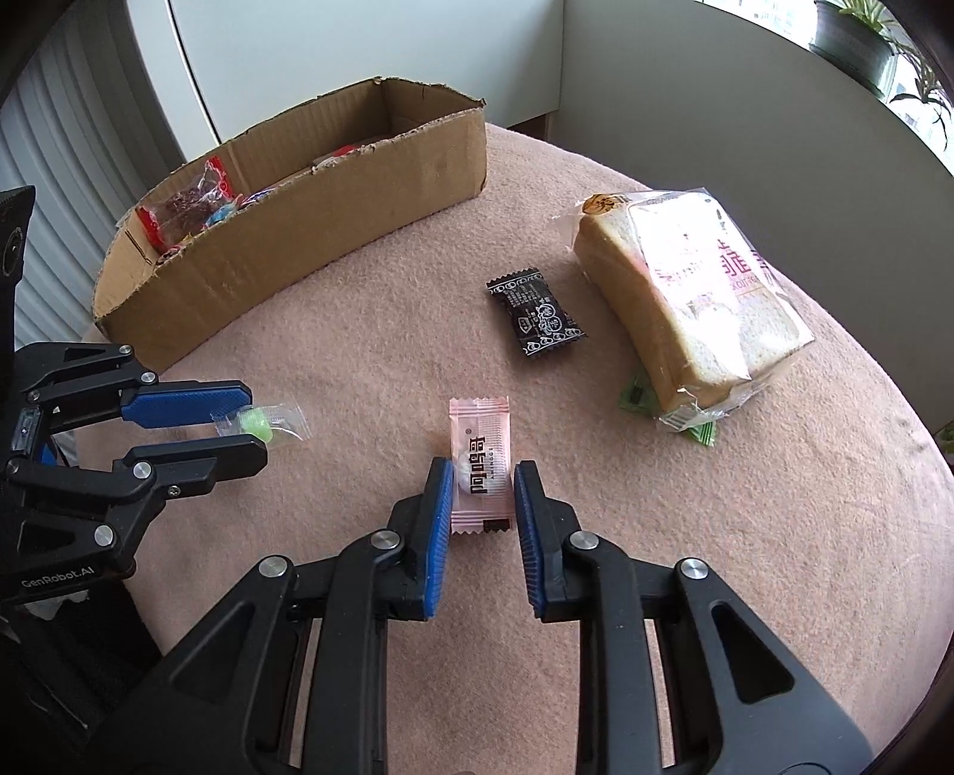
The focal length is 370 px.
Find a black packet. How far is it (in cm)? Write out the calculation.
Position in the image: (541, 324)
Endpoints: (511, 323), (555, 298)
Span in the image = √((555 - 511)² + (323 - 298)²) = 51 px
True span ≈ 2.3 cm
Depth = focal length × true span / span in the image = 370 × 2.3 / 51 = 16.7 cm
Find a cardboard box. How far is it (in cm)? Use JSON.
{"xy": [429, 163], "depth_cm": 17.5}
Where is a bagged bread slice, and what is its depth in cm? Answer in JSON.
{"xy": [707, 316], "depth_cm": 12.3}
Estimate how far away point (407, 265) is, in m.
0.189
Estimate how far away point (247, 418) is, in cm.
12.4
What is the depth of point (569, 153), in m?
0.249
